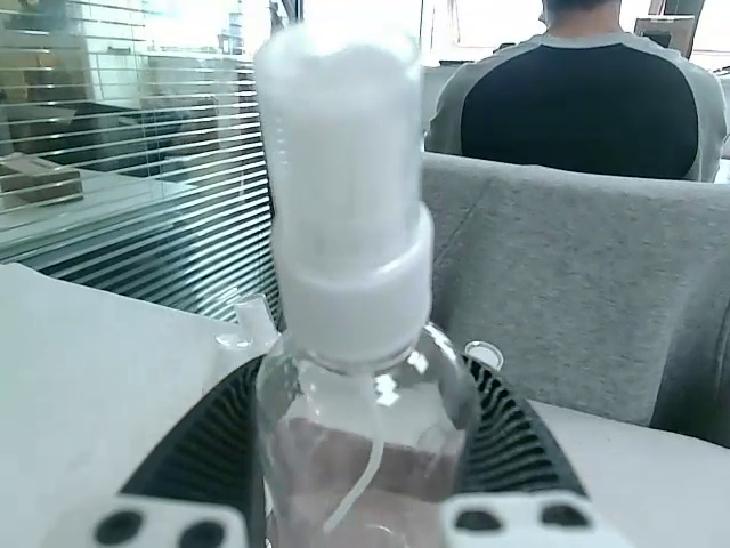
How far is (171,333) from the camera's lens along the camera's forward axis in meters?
0.561

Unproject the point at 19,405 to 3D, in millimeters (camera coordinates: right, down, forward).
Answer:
(-311, 115, 450)

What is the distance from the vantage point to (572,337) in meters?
0.448

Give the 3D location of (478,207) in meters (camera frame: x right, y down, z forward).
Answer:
(0.093, -0.060, 0.462)

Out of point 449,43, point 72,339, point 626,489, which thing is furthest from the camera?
point 449,43

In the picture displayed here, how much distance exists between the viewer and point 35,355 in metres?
0.519

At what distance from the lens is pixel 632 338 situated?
42.7 centimetres

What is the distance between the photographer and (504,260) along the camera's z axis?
0.461 m

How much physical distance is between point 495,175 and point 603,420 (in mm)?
232

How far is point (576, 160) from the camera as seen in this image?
26.93 inches

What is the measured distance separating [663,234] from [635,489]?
0.190 m

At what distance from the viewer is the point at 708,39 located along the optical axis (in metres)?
2.261

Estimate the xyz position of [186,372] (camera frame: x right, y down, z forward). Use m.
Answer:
(-0.183, 0.095, 0.500)

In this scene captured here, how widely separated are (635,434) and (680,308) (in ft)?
0.363

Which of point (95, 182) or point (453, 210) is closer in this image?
point (453, 210)

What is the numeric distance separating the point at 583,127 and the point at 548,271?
1.056 ft

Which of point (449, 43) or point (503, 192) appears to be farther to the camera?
point (449, 43)

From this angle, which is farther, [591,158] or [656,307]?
[591,158]

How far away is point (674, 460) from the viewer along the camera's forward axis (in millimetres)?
404

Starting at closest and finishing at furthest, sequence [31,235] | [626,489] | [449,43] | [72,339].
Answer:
1. [626,489]
2. [72,339]
3. [31,235]
4. [449,43]

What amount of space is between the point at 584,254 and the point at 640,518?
19.8cm

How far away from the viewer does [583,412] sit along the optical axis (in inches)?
18.04

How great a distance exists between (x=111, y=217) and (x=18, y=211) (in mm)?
171
